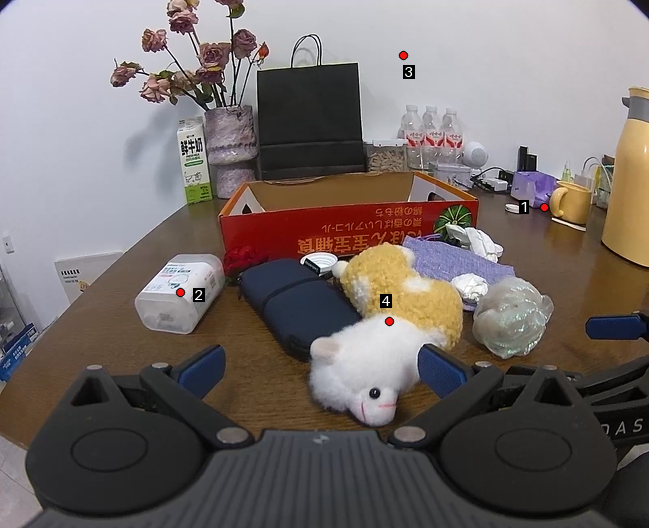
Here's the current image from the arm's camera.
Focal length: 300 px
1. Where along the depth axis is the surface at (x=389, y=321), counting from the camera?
188 mm.
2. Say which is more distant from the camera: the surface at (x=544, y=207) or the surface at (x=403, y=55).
The surface at (x=403, y=55).
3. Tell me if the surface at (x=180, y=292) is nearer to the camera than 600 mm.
Yes.
